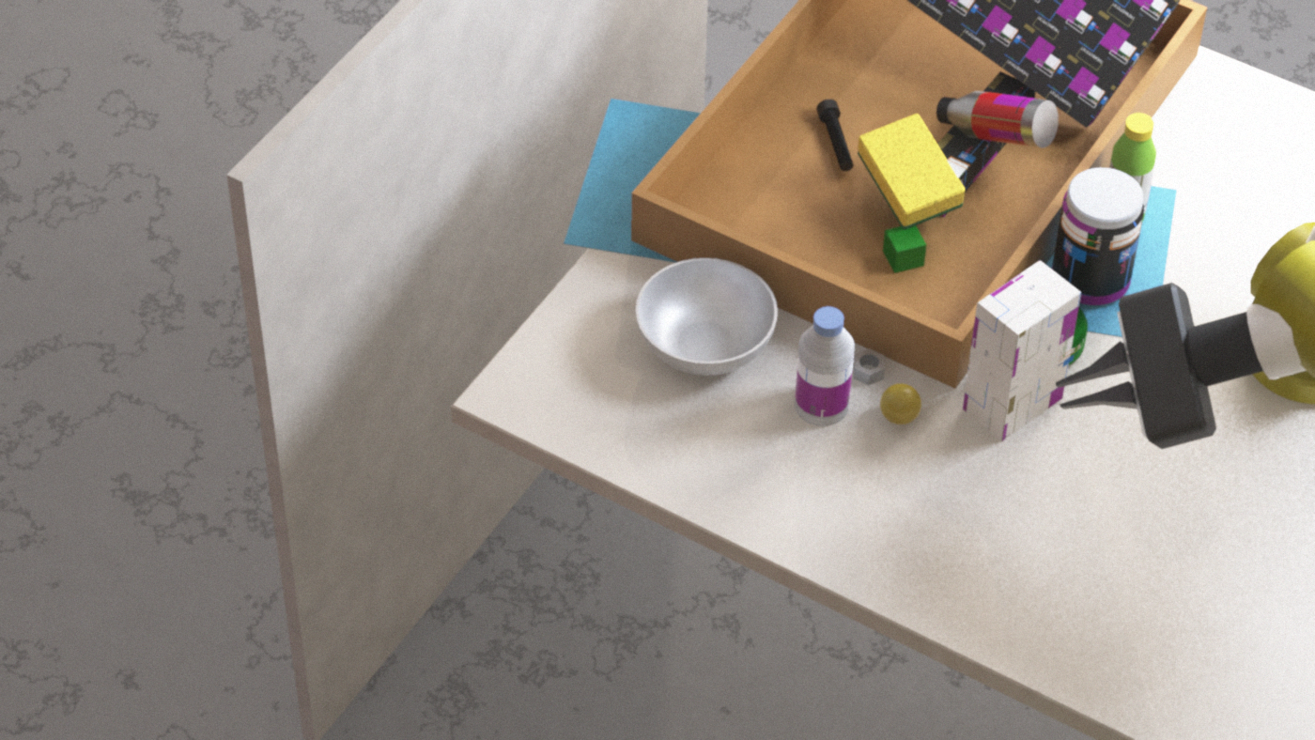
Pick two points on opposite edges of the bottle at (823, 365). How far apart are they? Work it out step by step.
Real size ≈ 5.5 cm
Edge pixels: (798, 364), (852, 368)
Size in pixels = √((852 - 798)² + (368 - 364)²) = 54 px
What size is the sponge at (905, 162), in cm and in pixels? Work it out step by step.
Real size ≈ 12.0 cm
Edge pixels: (883, 126), (938, 216)
Size in pixels = √((938 - 883)² + (216 - 126)²) = 105 px
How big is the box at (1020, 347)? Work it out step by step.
Real size ≈ 19.0 cm
Edge pixels: (1004, 439), (1035, 263)
Size in pixels = √((1035 - 1004)² + (439 - 263)²) = 179 px
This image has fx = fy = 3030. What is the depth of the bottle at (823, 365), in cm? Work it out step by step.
Distance = focal length · real size / size in pixels = 3030 · 5.5 / 54 = 308.6 cm
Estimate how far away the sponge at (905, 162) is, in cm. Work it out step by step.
Distance = focal length · real size / size in pixels = 3030 · 12.0 / 105 = 346.3 cm
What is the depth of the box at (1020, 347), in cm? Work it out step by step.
Distance = focal length · real size / size in pixels = 3030 · 19.0 / 179 = 321.6 cm
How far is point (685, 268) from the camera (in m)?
3.22
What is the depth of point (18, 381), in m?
4.23
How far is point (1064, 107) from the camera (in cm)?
337.5
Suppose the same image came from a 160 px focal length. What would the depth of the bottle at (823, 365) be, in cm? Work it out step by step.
Distance = focal length · real size / size in pixels = 160 · 5.5 / 54 = 16.3 cm
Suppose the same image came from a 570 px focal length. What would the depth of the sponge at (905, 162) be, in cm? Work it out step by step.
Distance = focal length · real size / size in pixels = 570 · 12.0 / 105 = 65.1 cm
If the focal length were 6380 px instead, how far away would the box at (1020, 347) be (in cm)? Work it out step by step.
Distance = focal length · real size / size in pixels = 6380 · 19.0 / 179 = 677.2 cm
